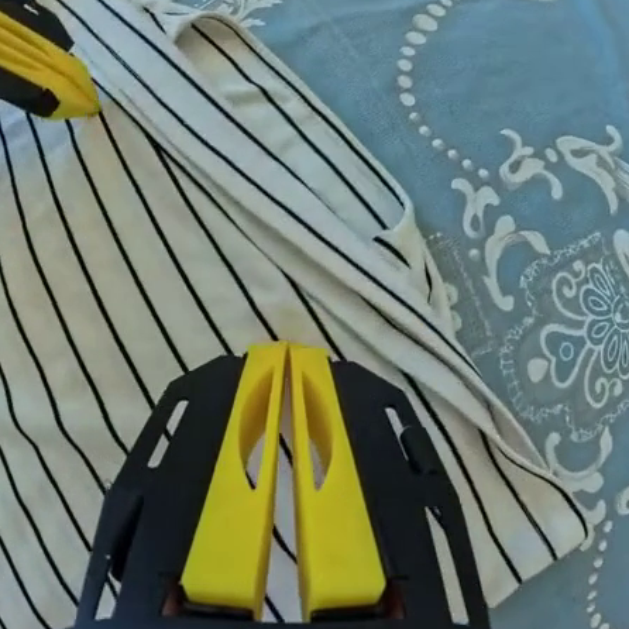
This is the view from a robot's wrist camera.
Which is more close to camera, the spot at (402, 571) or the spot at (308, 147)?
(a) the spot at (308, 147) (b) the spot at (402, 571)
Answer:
b
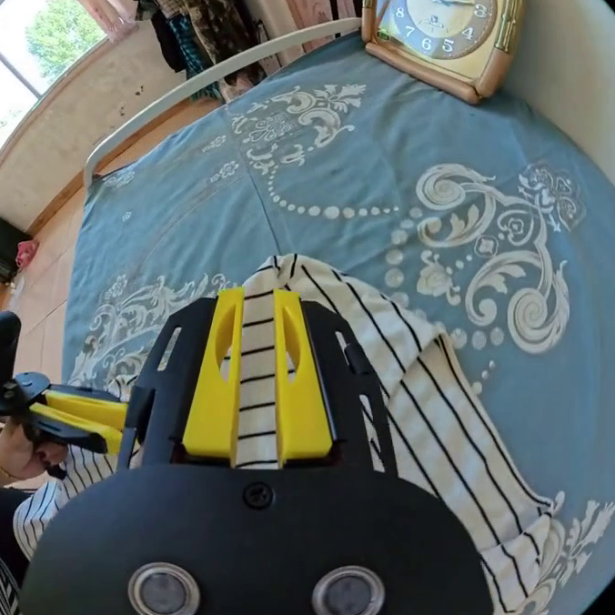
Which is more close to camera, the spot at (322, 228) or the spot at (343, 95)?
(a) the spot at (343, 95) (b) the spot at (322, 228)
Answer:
b
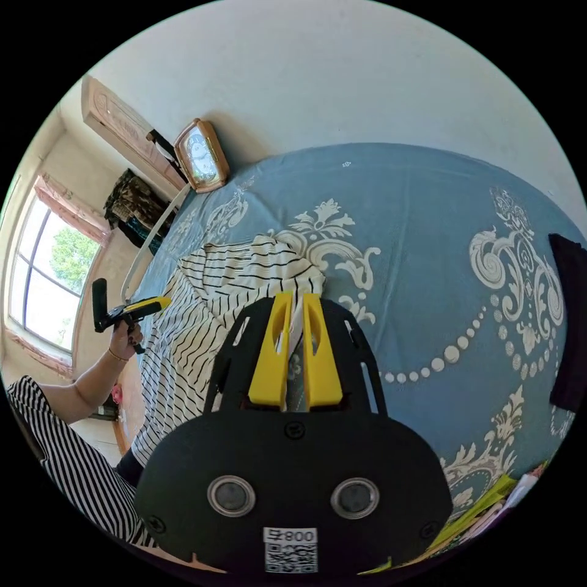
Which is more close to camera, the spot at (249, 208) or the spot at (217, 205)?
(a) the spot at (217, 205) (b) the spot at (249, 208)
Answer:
b
